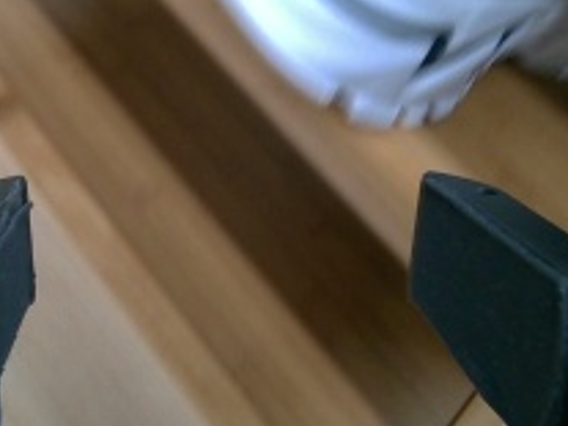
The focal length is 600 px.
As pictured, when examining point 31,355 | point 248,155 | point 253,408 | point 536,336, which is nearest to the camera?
point 536,336

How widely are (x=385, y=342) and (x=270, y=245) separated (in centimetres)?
8.5

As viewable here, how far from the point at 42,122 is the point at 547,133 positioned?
38.4 cm

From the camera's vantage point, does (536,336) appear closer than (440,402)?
Yes

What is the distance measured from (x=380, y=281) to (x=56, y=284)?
195mm

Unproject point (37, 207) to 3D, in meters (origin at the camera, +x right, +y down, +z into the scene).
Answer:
(-0.133, -0.002, 0.306)

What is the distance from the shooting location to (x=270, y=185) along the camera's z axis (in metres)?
0.383

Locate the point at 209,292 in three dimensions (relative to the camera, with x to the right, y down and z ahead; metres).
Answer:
(-0.042, 0.043, 0.329)

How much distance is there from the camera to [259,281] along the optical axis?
347mm

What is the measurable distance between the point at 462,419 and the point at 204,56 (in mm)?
275

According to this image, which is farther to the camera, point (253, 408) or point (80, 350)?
point (253, 408)

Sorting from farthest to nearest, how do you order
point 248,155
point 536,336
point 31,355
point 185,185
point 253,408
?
point 248,155
point 185,185
point 253,408
point 31,355
point 536,336

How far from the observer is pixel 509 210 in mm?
92

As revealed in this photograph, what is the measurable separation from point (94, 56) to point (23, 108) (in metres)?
0.066

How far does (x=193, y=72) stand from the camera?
402 millimetres

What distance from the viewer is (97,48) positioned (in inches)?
14.80

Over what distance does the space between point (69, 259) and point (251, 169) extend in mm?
133

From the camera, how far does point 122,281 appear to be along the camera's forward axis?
309 millimetres

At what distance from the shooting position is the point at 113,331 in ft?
0.967

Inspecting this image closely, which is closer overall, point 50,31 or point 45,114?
point 45,114

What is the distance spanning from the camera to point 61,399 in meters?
0.269

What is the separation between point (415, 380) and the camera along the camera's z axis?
361mm

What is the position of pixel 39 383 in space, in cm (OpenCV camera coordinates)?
(-11.3, 8.0, 26.8)
